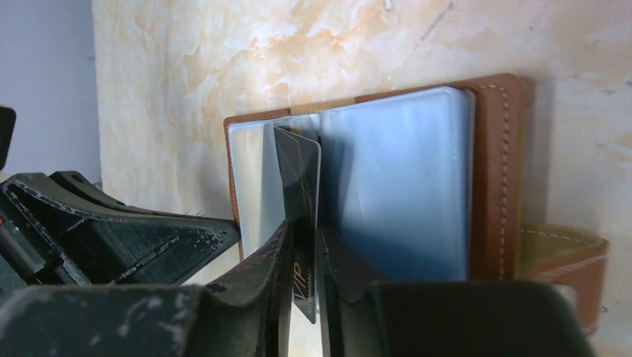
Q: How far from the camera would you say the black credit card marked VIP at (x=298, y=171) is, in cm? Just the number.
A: 13.7
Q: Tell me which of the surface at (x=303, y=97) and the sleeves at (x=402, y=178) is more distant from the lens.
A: surface at (x=303, y=97)
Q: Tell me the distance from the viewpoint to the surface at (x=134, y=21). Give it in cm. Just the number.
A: 31.7
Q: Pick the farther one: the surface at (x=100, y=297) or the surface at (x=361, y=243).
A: surface at (x=361, y=243)
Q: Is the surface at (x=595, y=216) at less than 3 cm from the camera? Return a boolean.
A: False
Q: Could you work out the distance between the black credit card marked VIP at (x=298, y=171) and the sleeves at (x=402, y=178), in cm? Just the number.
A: 4.8
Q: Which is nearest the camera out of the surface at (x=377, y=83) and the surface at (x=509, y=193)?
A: surface at (x=509, y=193)
